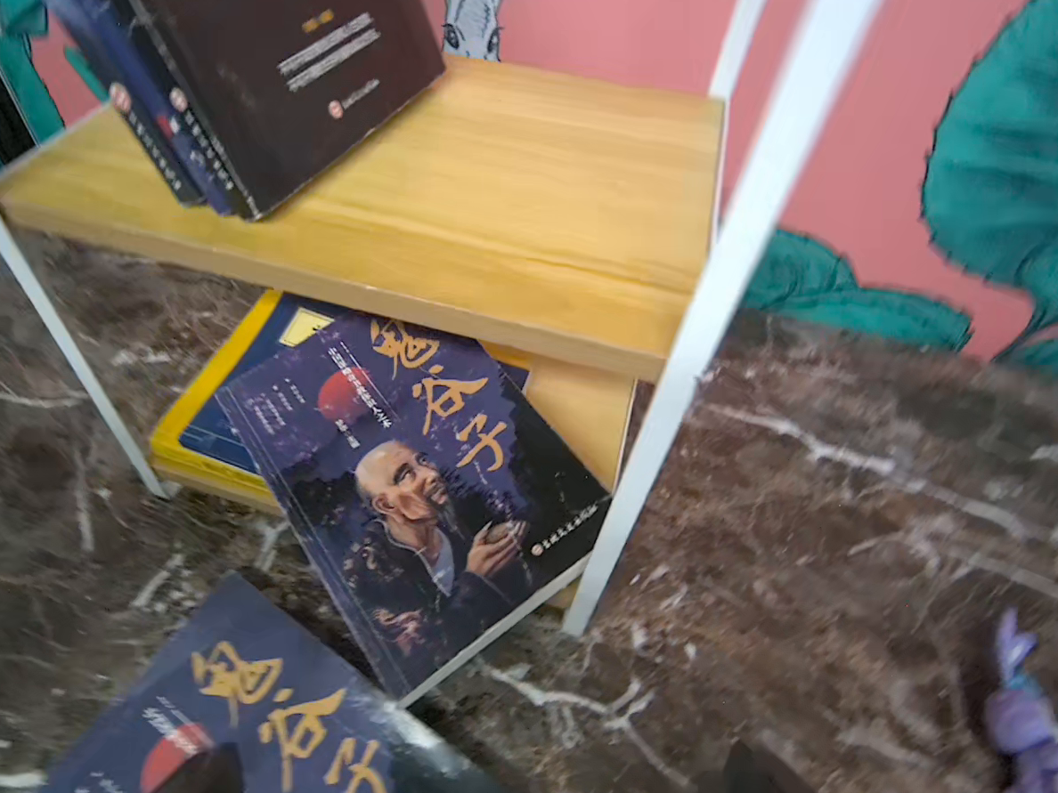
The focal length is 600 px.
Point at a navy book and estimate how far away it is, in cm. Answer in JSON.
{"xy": [444, 508], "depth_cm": 32.3}
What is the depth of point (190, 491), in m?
0.413
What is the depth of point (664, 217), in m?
0.250
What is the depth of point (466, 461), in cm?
33.9
